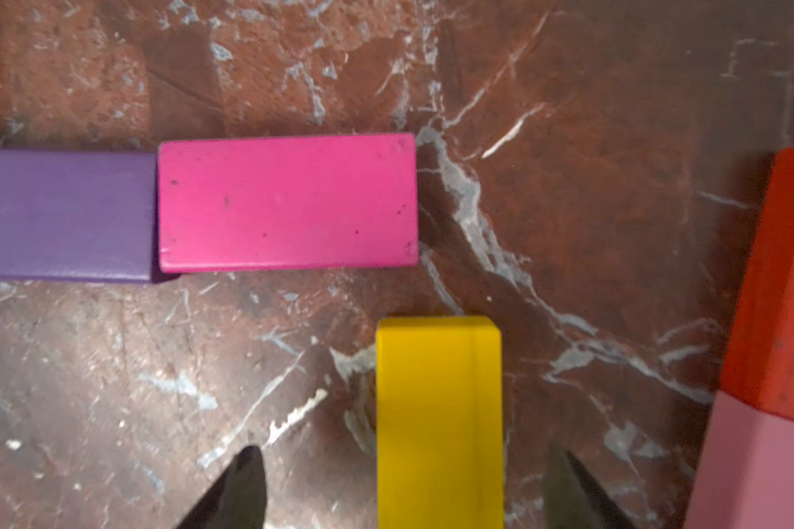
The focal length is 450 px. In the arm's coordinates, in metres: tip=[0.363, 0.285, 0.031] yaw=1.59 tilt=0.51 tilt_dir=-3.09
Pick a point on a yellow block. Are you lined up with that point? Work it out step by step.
Yellow block: at (438, 497)
Going straight down, the gripper lands at: (404, 448)
Offset right in the image ≈ 0.008 m
Offset up in the image ≈ -0.010 m
Image right, in the arm's axes = (cos(yaw), sin(yaw)) = (cos(1.59), sin(1.59)) = (-0.019, 1.000)
Image up, in the arm's axes = (-sin(yaw), cos(yaw)) = (-1.000, -0.019)
Move = offset right · image right + offset up · image up = 0.008 · (-0.019, 1.000) + (-0.010) · (-1.000, -0.019) = (0.010, 0.008) m
New position = tip + move = (0.363, 0.285) + (0.010, 0.008) = (0.373, 0.293) m
Distance to move = √(0.010² + 0.008²) = 0.013 m
Lined up (within 0.02 m)? 0.013 < 0.02, so yes
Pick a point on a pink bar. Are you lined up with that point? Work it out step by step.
Pink bar: at (777, 511)
Going straight down, the gripper lands at: (404, 448)
Offset right in the image ≈ 0.084 m
Offset up in the image ≈ -0.012 m
Image right, in the arm's axes = (cos(yaw), sin(yaw)) = (cos(1.59), sin(1.59)) = (-0.019, 1.000)
Image up, in the arm's axes = (-sin(yaw), cos(yaw)) = (-1.000, -0.019)
Move = offset right · image right + offset up · image up = 0.084 · (-0.019, 1.000) + (-0.012) · (-1.000, -0.019) = (0.010, 0.084) m
New position = tip + move = (0.363, 0.285) + (0.010, 0.084) = (0.373, 0.369) m
Distance to move = √(0.010² + 0.084²) = 0.085 m
Lined up (within 0.02 m)? 0.085 ≥ 0.02, so no
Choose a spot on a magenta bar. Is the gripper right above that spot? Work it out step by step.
Magenta bar: at (288, 201)
Going straight down, the gripper lands at: (404, 448)
Offset right in the image ≈ -0.027 m
Offset up in the image ≈ 0.053 m
Image right, in the arm's axes = (cos(yaw), sin(yaw)) = (cos(1.59), sin(1.59)) = (-0.019, 1.000)
Image up, in the arm's axes = (-sin(yaw), cos(yaw)) = (-1.000, -0.019)
Move = offset right · image right + offset up · image up = -0.027 · (-0.019, 1.000) + 0.053 · (-1.000, -0.019) = (-0.052, -0.028) m
New position = tip + move = (0.363, 0.285) + (-0.052, -0.028) = (0.311, 0.257) m
Distance to move = √((-0.052)² + (-0.028)²) = 0.059 m
Lined up (within 0.02 m)? 0.059 ≥ 0.02, so no
